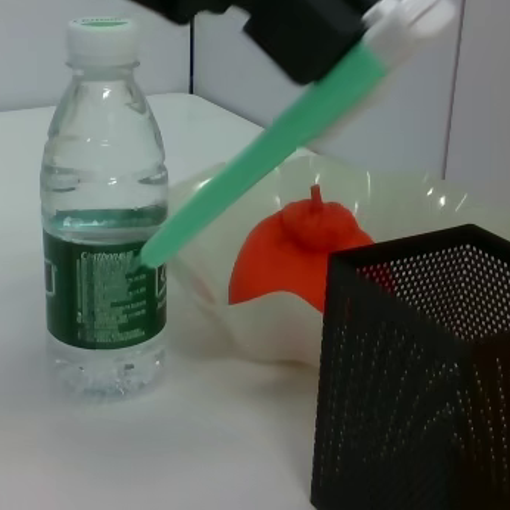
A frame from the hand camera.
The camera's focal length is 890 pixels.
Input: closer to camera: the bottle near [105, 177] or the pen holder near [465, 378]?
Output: pen holder
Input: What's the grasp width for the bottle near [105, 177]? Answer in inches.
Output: 2
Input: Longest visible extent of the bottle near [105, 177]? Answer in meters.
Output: 0.18
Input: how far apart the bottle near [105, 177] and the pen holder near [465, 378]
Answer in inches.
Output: 7
